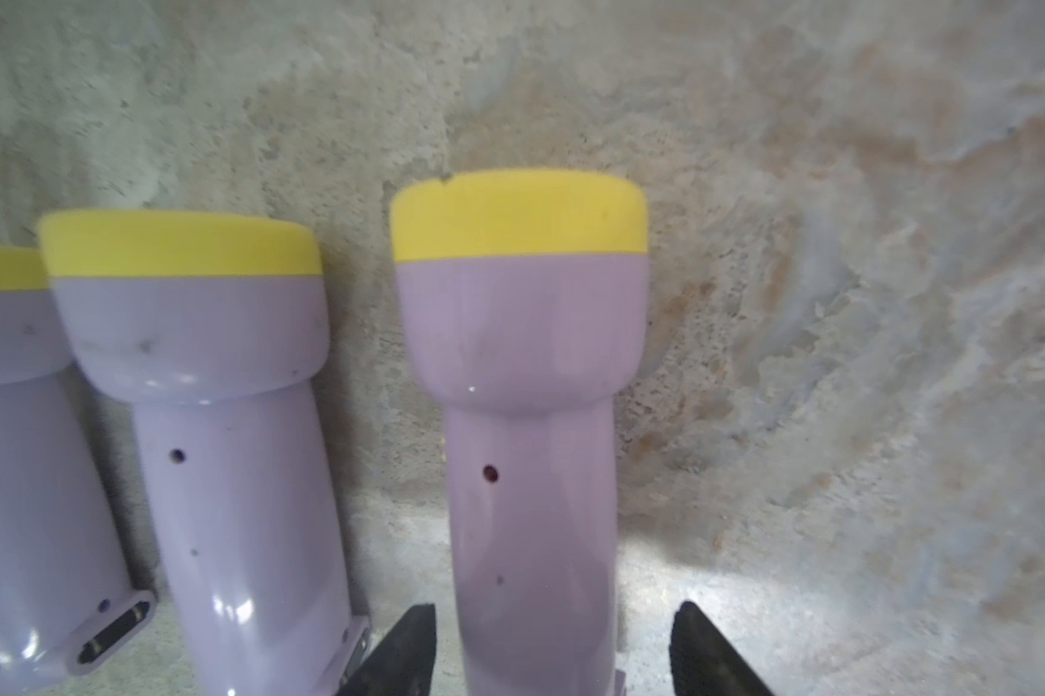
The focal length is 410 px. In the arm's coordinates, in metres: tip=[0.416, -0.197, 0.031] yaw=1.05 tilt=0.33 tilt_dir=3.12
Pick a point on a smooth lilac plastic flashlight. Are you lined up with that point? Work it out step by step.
Smooth lilac plastic flashlight: pixel (70, 602)
Spot straight below the gripper: (555, 617)
Offset right in the picture ≈ -0.144 m
Offset up in the picture ≈ -0.014 m (measured in the arm's xy plane; from this camera angle, the point appears above the landing spot)
Picture right, in the arm's axes = (cos(yaw), sin(yaw)) = (cos(1.05), sin(1.05)) = (0.498, 0.867)
Picture up, in the arm's axes = (-sin(yaw), cos(yaw)) = (-0.867, 0.498)
Move = offset right × picture right + offset up × picture up = -0.144 × (0.498, 0.867) + (-0.014) × (-0.867, 0.498) = (-0.060, -0.132) m
Goal = tip + move = (0.416, -0.197) + (-0.060, -0.132) = (0.356, -0.329) m
Distance to move = √((-0.060)² + (-0.132)²) = 0.145 m
Lined up (within 0.02 m)? 0.145 ≥ 0.02, so no
